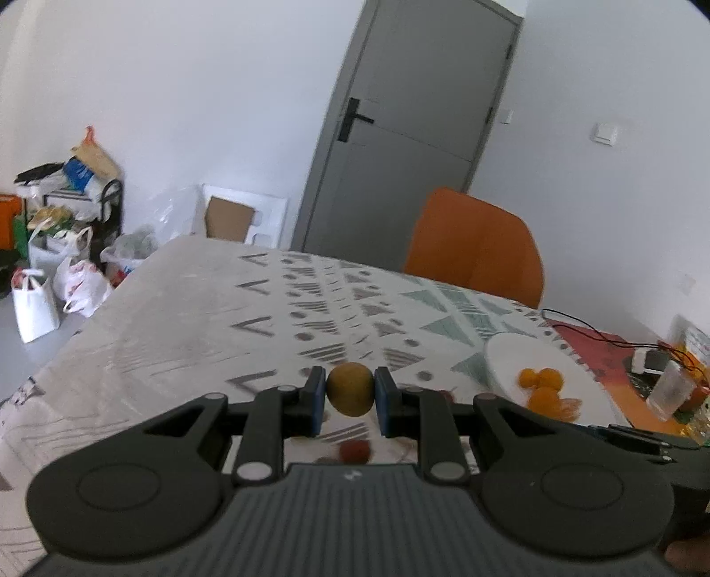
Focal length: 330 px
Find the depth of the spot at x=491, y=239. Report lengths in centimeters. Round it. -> About 89 cm.
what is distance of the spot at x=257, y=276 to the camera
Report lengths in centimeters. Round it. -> About 42 cm.
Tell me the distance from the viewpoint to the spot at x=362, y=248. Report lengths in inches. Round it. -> About 72 in.
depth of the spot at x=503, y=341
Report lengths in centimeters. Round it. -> About 39 cm.
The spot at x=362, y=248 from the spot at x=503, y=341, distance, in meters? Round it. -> About 1.49 m.
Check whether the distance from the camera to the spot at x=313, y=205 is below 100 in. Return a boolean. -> True
